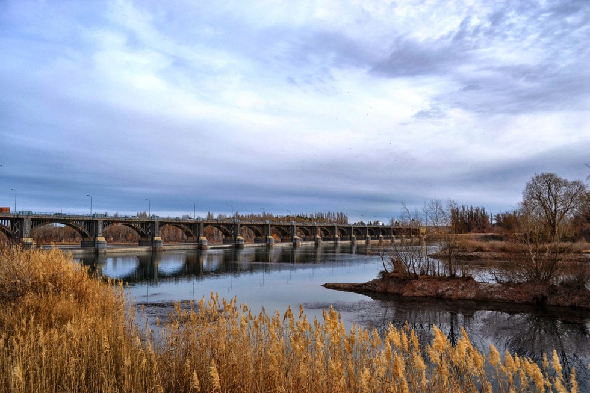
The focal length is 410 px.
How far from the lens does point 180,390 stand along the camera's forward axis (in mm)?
7453

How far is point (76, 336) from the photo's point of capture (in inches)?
330

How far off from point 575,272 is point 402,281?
11.4 metres

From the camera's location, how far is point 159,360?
8.61 m

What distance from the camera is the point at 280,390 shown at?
652cm

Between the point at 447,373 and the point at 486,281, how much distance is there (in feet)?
92.3

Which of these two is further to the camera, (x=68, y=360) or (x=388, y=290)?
(x=388, y=290)

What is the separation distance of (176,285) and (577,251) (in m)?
44.5

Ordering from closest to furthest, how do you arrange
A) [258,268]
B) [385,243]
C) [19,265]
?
[19,265]
[385,243]
[258,268]

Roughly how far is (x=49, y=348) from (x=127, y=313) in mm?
8459

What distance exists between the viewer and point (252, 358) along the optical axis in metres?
7.64

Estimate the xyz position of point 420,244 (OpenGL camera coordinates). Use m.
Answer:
(9.92, -3.76, -32.25)

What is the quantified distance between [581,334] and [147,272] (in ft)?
154

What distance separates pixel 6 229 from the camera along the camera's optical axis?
260 feet

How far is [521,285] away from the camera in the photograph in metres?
28.0

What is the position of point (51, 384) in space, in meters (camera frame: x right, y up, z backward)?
(-4.36, -3.37, -7.31)

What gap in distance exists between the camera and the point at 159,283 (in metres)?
40.9

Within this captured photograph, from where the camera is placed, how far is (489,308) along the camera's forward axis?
25.7 meters

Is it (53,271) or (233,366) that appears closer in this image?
(233,366)

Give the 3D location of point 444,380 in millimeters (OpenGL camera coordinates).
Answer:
(2439, -3006, -6680)

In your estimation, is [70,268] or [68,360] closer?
[68,360]

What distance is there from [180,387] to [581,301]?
26.3m

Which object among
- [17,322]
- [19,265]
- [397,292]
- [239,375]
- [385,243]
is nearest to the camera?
[239,375]
